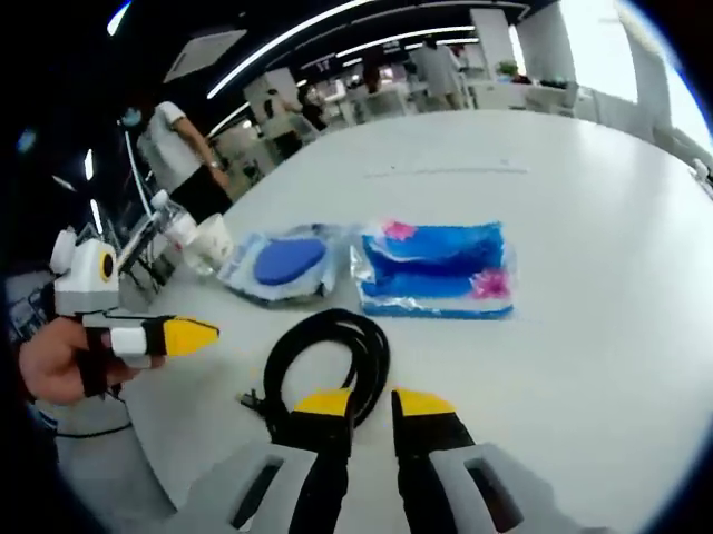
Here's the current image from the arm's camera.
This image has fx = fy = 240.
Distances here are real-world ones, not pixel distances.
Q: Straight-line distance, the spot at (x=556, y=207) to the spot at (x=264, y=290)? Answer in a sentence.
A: My estimate is 35.9 cm.
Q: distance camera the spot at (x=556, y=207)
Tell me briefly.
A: 20.7 cm.
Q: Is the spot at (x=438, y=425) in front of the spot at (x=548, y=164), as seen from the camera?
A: Yes.
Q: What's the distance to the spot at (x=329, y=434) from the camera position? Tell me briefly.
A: Estimated at 6.3 cm.
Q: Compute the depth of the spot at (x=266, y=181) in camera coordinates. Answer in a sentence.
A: The depth is 66.3 cm.
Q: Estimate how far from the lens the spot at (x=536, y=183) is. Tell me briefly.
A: Looks like 24.9 cm.
